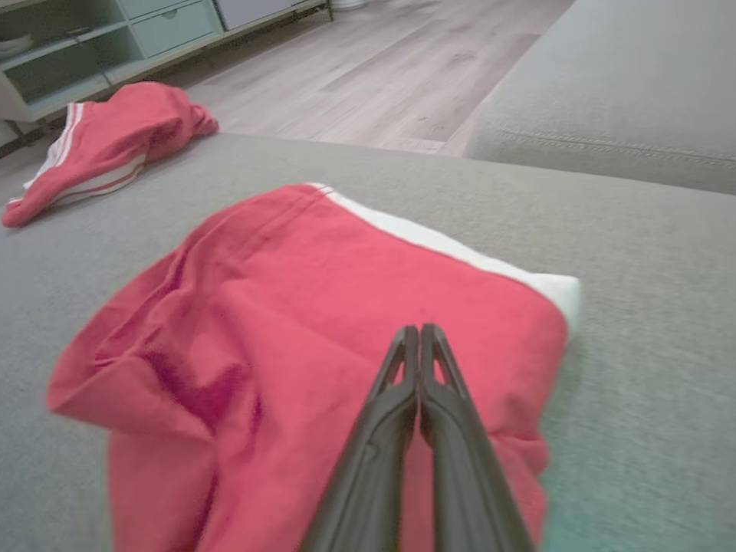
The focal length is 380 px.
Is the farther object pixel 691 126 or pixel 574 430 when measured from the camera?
pixel 691 126

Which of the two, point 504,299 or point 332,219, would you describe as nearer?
point 504,299

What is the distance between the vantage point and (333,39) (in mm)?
2371

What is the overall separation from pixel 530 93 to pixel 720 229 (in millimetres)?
330

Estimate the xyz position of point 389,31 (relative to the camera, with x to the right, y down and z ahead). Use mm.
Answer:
(130, -1449, 2330)

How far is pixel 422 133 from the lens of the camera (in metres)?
1.250

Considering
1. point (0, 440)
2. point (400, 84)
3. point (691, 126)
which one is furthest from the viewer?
point (400, 84)

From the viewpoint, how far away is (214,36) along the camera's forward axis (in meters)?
2.078

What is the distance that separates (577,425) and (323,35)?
2808 millimetres

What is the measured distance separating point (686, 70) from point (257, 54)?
240.2cm

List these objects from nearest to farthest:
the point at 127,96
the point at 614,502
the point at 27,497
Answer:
1. the point at 614,502
2. the point at 27,497
3. the point at 127,96

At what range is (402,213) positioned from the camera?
0.861 ft

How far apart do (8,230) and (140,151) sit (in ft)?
0.451

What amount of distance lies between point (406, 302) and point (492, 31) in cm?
236.7

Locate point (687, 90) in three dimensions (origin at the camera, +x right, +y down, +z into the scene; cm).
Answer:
(35.2, -20.8, 38.4)

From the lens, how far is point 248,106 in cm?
171.2

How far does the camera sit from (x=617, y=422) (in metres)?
0.131

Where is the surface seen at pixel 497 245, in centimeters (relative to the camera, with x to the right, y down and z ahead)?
(7.7, -1.8, 22.0)

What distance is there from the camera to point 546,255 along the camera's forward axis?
0.205 m

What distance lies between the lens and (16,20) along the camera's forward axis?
5.285ft

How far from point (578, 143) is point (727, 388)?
13.38 inches

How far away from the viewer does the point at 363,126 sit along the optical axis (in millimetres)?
1373

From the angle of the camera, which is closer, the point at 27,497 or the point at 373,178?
the point at 27,497
